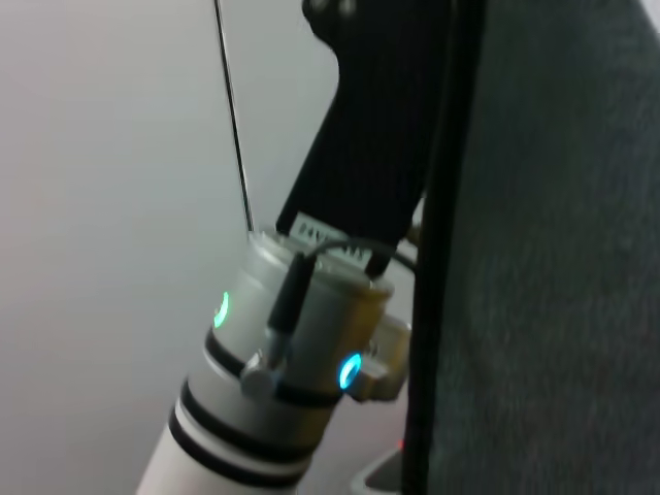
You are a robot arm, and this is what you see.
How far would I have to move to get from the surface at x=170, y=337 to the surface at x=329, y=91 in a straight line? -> 30.9 centimeters.
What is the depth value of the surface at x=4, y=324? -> 61.3 centimeters.
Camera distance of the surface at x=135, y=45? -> 64.7 centimeters.
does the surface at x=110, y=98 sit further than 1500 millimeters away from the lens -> No.
